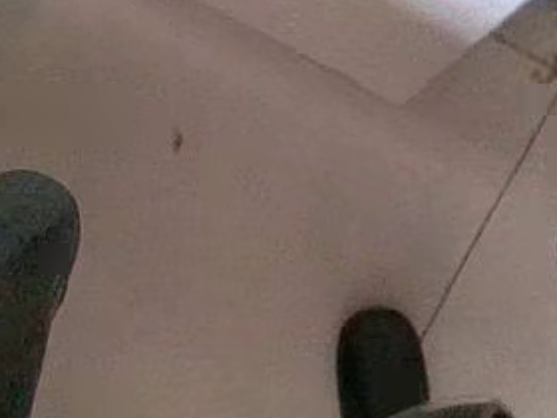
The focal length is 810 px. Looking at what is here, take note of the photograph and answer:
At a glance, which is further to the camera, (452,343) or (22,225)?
(452,343)

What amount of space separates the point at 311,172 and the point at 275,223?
0.165 ft

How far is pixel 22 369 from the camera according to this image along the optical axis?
3.41 inches

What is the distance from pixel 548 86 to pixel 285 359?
300mm

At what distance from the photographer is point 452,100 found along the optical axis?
2.090ft

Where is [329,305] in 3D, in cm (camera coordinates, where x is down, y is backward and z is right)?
(7.6, -64.5, 4.1)

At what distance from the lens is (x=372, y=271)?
0.643 m

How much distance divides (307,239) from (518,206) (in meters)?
0.169

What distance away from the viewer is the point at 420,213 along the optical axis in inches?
25.23

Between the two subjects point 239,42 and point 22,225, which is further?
point 239,42

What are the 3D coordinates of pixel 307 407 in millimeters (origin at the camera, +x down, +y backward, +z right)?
(157, -647, 23)

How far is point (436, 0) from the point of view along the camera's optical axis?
1.038ft

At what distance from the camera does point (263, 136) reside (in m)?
0.644

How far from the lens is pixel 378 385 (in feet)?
2.001

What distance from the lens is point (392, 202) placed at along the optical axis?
64.1 centimetres

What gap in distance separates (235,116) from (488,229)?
0.220m

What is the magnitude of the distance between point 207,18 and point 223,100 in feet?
0.221

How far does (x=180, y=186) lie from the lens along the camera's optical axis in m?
0.649

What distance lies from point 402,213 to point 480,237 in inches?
2.52

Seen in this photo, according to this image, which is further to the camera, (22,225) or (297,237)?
(297,237)

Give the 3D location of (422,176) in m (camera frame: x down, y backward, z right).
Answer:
(-0.027, -0.640, 0.115)
